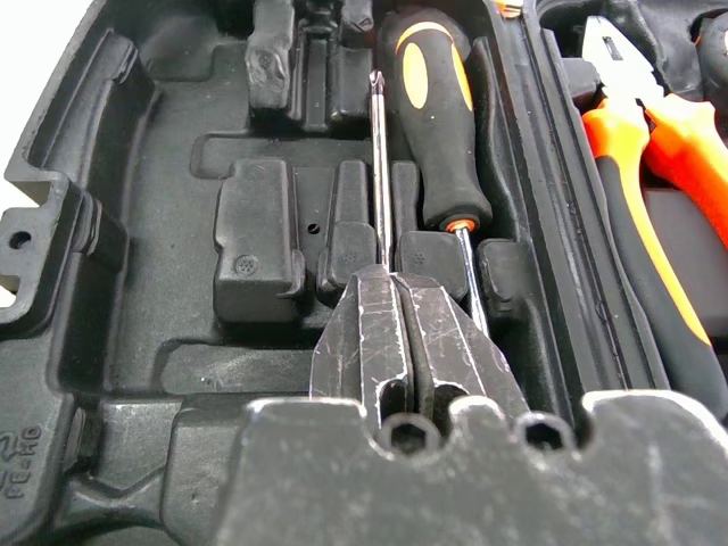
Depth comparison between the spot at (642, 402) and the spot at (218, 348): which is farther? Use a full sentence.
Seen from the camera, of the spot at (642, 402) and the spot at (218, 348) the further one is the spot at (218, 348).
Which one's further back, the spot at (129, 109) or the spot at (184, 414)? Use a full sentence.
In this photo, of the spot at (129, 109) and the spot at (184, 414), the more distant one is the spot at (129, 109).
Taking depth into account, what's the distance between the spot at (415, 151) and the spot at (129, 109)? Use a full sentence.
A string stretched from the spot at (415, 151) to the spot at (129, 109) would measure 4 in.
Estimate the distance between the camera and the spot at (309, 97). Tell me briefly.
The camera depth at the spot at (309, 97) is 6 in.
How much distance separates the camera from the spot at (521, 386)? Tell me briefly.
The spot at (521, 386) is at a depth of 4 in.
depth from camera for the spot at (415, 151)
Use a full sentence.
Measured from the camera, the spot at (415, 151) is 5 in away.
